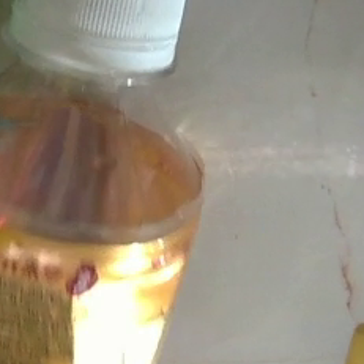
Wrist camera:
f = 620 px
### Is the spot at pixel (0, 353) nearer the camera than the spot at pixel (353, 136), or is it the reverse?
the spot at pixel (0, 353)

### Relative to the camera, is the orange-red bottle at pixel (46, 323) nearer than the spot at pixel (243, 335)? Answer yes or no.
yes

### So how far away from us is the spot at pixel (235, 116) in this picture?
about 14.8cm

